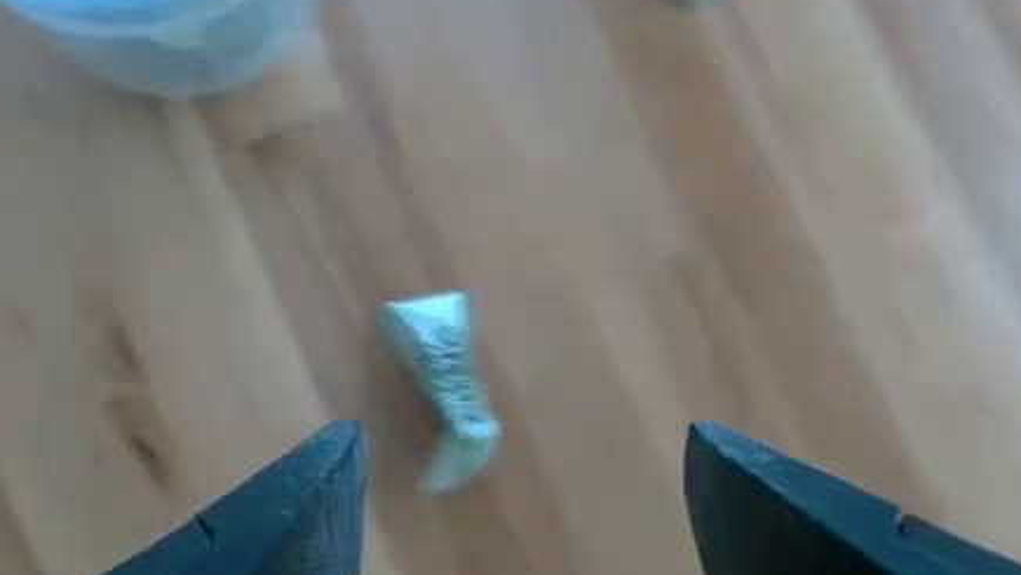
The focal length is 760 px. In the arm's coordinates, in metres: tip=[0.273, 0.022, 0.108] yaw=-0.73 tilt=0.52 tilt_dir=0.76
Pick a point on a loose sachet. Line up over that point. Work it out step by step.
Loose sachet: pixel (442, 383)
Where the gripper would land: (477, 445)
Error right in the picture ≈ -0.011 m
Error up in the picture ≈ 0.018 m
Picture right, in the arm's axes = (cos(yaw), sin(yaw)) = (cos(-0.73), sin(-0.73)) = (0.745, -0.667)
Picture up, in the arm's axes = (-sin(yaw), cos(yaw)) = (0.667, 0.745)
Move = error right × picture right + error up × picture up = -0.011 × (0.745, -0.667) + 0.018 × (0.667, 0.745) = (0.004, 0.021) m
Target = tip + move = (0.273, 0.022) + (0.004, 0.021) = (0.277, 0.043) m
Distance to move = √(0.004² + 0.021²) = 0.021 m
Lined up to begin with (within 0.02 m)? 0.021 ≥ 0.02, so no
